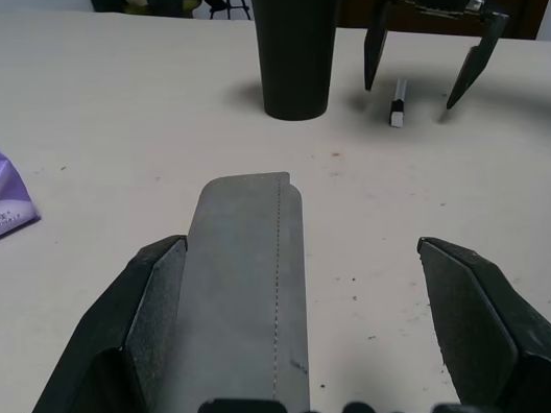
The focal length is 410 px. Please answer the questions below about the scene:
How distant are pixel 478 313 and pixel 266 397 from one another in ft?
0.241

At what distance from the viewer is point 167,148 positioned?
1.084 feet

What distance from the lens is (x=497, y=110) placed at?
370 millimetres

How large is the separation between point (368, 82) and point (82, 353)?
32.8 centimetres

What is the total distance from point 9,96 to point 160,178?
289 millimetres

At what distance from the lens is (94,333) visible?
75 millimetres

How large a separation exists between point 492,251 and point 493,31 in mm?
181

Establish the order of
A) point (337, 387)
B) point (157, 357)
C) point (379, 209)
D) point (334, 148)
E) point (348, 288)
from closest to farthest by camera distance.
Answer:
1. point (157, 357)
2. point (337, 387)
3. point (348, 288)
4. point (379, 209)
5. point (334, 148)

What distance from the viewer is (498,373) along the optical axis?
0.257 ft

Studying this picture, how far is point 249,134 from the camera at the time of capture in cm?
34.6

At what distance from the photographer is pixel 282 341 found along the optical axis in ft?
0.488

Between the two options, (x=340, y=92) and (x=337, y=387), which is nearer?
(x=337, y=387)

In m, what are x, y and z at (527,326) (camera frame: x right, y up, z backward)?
(0.048, -0.023, -0.077)

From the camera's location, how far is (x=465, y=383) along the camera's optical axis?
0.298 ft

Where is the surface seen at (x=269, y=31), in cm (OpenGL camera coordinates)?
(-0.5, 14.0, -32.2)

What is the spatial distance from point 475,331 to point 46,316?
7.39 inches

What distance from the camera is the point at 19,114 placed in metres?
0.403

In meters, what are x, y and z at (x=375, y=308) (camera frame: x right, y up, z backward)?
(0.047, -0.048, -0.191)

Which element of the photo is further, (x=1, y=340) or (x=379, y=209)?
(x=379, y=209)

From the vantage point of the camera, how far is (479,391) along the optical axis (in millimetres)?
85

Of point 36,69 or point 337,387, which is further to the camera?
point 36,69

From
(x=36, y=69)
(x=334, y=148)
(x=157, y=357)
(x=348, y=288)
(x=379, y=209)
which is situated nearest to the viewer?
(x=157, y=357)

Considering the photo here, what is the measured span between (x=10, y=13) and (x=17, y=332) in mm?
1052
